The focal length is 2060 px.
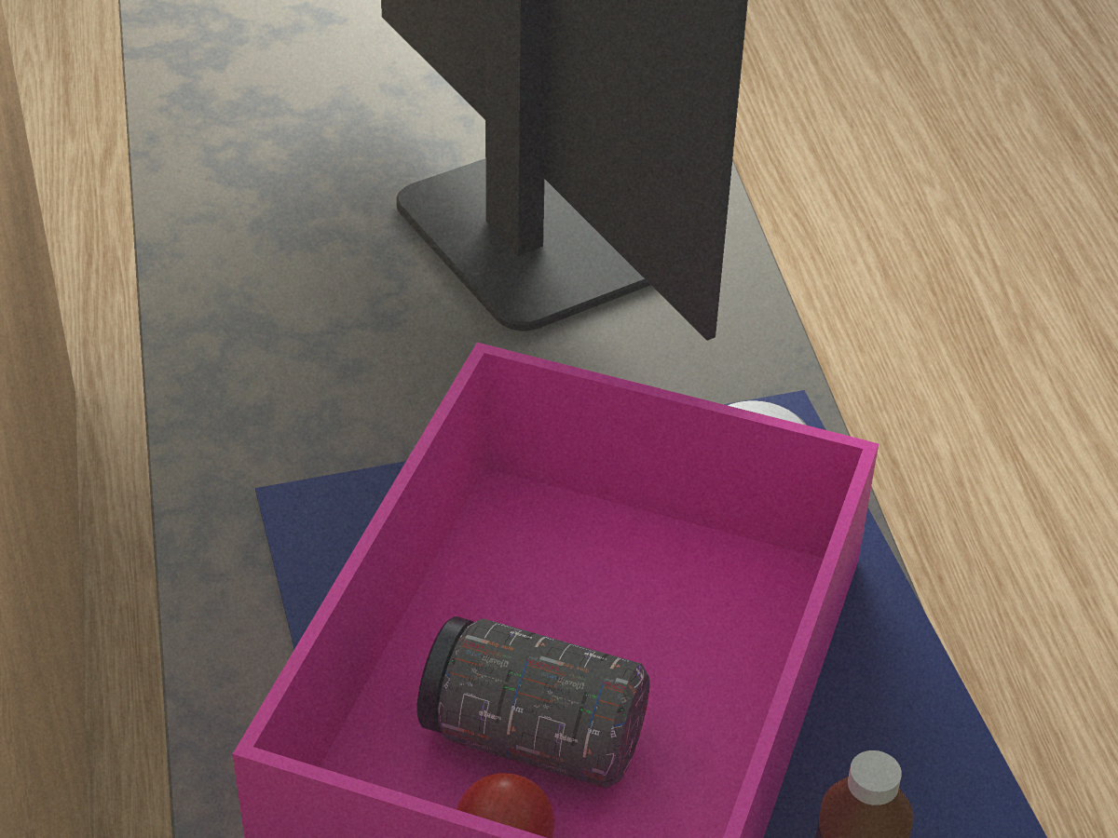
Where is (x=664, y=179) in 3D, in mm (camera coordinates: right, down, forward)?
(79, -180, 1543)

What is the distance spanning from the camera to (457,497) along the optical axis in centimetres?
152.2

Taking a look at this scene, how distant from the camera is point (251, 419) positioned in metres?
1.615

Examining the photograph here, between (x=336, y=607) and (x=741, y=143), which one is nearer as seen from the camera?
(x=336, y=607)

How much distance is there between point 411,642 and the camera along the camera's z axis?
144.4 cm

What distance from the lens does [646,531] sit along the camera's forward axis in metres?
1.527

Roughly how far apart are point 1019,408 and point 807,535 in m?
1.479

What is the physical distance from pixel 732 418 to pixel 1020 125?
6.945 ft

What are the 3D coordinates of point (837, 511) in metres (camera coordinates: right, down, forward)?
(0.199, 0.066, 1.475)

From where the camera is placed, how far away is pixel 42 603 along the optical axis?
213.9cm

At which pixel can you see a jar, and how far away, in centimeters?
(534,699), 131.3 centimeters

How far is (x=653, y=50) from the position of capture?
4.888ft

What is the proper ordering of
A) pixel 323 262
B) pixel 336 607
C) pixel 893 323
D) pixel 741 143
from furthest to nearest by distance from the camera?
1. pixel 741 143
2. pixel 893 323
3. pixel 323 262
4. pixel 336 607

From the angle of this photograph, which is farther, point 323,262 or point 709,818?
point 323,262

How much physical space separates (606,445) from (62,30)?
7.667ft

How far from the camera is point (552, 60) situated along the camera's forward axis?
5.354 feet

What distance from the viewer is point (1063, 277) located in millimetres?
3117

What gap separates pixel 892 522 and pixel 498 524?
1.298 metres
